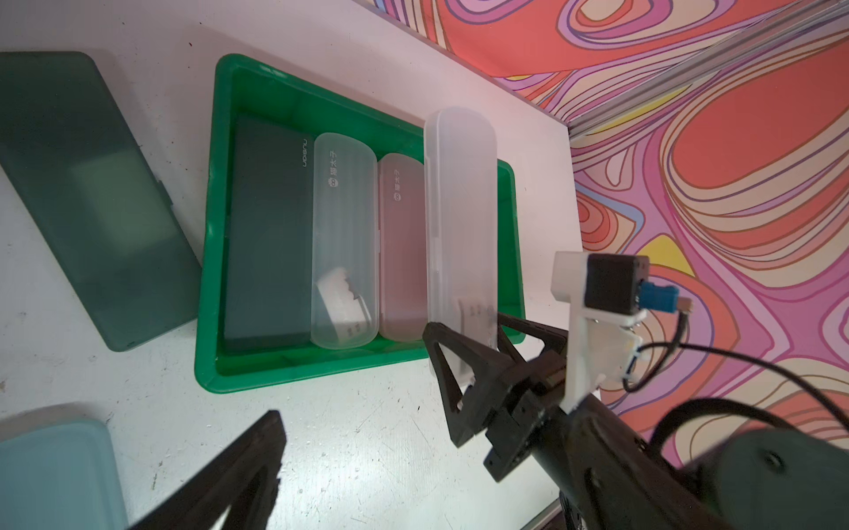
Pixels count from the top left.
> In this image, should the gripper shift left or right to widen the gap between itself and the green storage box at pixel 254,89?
right
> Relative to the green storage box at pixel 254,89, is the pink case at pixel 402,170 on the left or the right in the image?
right
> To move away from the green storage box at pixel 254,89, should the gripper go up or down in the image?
down
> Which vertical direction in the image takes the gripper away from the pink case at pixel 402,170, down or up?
down
